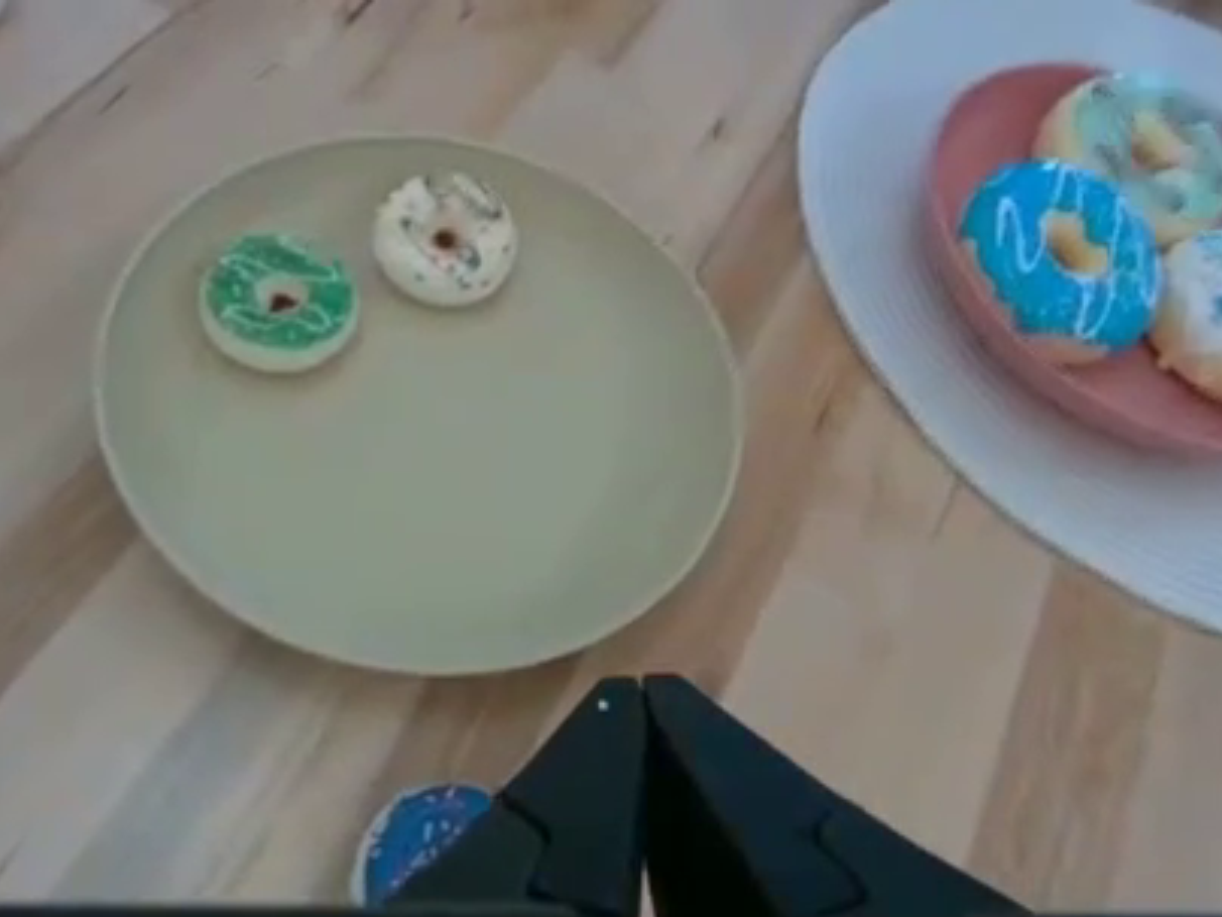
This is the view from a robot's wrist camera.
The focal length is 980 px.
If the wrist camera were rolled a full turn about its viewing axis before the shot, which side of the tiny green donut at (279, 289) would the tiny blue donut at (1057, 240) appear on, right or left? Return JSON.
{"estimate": "right"}
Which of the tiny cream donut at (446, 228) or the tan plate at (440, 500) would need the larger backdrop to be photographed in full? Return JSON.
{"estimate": "the tan plate"}
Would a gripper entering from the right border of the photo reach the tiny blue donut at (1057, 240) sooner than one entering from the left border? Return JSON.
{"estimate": "yes"}
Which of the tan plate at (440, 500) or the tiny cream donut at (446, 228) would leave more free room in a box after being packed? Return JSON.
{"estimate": "the tiny cream donut"}
